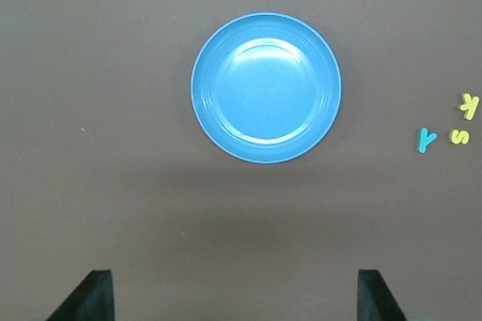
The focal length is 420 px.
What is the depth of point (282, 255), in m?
0.60
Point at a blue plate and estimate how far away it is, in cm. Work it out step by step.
Position in the image: (265, 80)
Opposite edges: (266, 13), (266, 163)
Size in the image = 163 − 13 = 150 px
Real size ≈ 19.8 cm
Distance = focal length × real size ÷ size in the image = 420 × 19.8 ÷ 150 = 55.4 cm
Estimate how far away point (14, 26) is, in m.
0.56
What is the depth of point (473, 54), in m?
0.56
